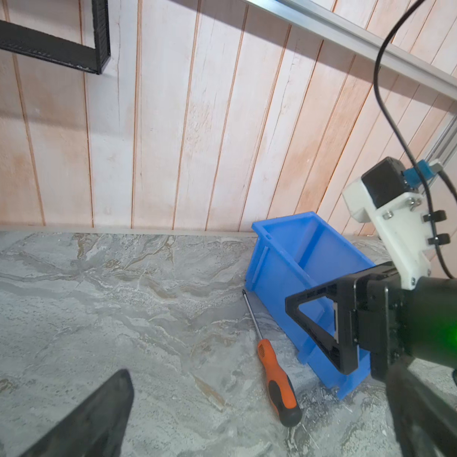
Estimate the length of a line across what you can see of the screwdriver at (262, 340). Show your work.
Real span ≈ 19.6 cm
Opposite edges: (244, 290), (293, 426)
Span in pixels = √((293 - 244)² + (426 - 290)²) = 145 px
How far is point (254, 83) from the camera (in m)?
0.440
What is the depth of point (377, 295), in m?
0.173
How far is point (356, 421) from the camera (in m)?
0.331
